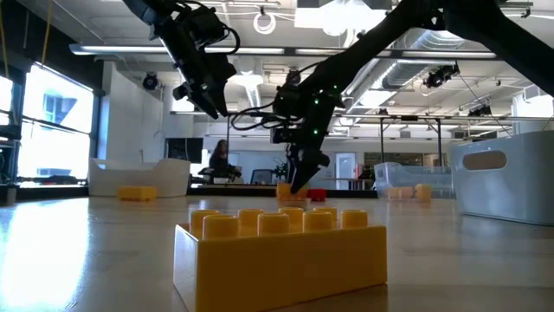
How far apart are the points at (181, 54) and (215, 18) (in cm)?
11.8
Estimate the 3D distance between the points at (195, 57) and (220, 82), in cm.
9.1
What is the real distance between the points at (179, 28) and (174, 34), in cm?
1.6
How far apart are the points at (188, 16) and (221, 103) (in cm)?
18.9
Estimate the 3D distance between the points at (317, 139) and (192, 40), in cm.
33.2
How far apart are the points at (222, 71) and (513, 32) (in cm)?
48.8
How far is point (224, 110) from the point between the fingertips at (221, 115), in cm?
2.7
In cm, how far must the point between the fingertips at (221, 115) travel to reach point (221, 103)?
4.2
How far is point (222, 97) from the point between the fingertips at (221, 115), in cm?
5.1
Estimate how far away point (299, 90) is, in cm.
63.7
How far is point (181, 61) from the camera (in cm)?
58.1
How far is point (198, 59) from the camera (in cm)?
59.3
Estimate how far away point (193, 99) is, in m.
0.641
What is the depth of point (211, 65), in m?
0.615
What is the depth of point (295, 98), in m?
0.619
